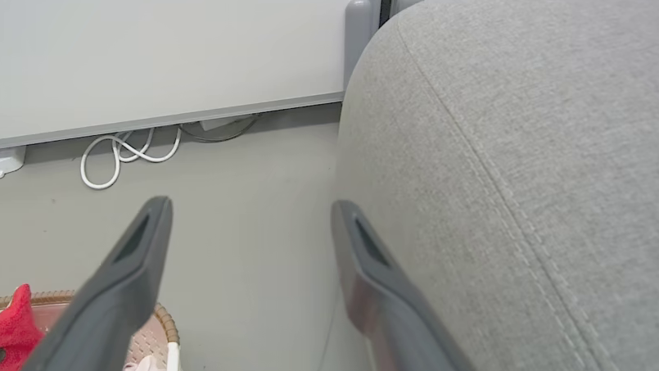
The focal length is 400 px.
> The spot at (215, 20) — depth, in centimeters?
59.6
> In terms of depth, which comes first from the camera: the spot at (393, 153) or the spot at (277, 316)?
spot at (393, 153)
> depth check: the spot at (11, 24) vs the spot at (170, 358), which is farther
spot at (11, 24)
